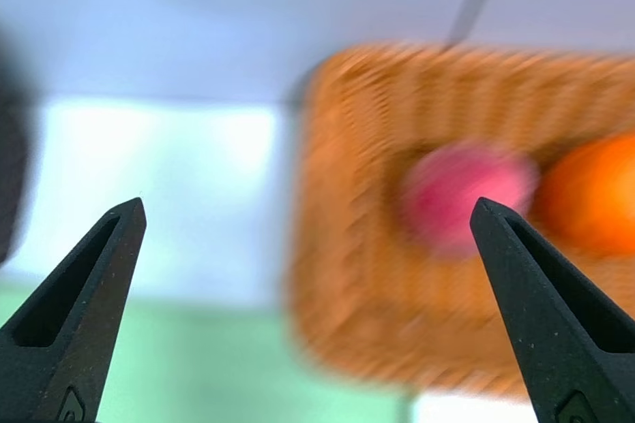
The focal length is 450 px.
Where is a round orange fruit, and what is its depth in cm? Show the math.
Position in the image: (617, 200)
Edges: (618, 137), (618, 254)
Size in the image = 254 - 137 = 117 px
Physical size ≈ 7.0 cm
Depth = focal length * physical size / size in the image = 450 * 7.0 / 117 = 26.9 cm
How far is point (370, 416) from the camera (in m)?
0.306
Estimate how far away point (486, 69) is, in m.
0.270
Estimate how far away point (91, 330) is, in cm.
8.9
